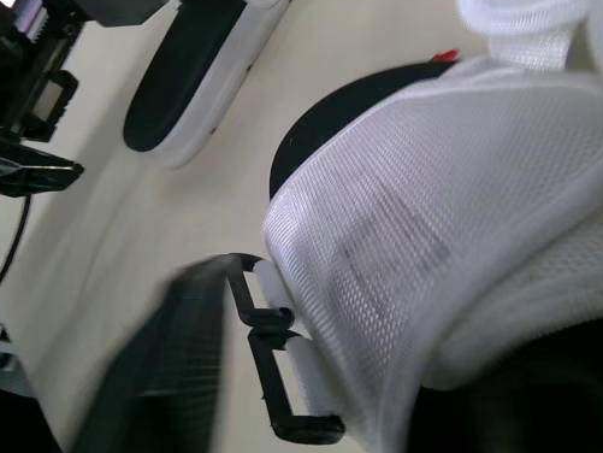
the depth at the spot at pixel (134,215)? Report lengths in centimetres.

Roughly 31.7cm

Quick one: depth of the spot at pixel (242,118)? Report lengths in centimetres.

Roughly 27.2cm

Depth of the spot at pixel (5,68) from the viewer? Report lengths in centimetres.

Roughly 20.1cm

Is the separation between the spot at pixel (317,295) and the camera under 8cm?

No

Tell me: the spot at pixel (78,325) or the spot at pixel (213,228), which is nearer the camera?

The spot at pixel (213,228)

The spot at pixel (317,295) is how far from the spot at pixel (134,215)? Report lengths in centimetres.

Roughly 24.5cm

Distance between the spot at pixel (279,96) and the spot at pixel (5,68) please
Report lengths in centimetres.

Roughly 12.8cm

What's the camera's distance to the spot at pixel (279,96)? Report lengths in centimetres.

Roughly 25.4cm

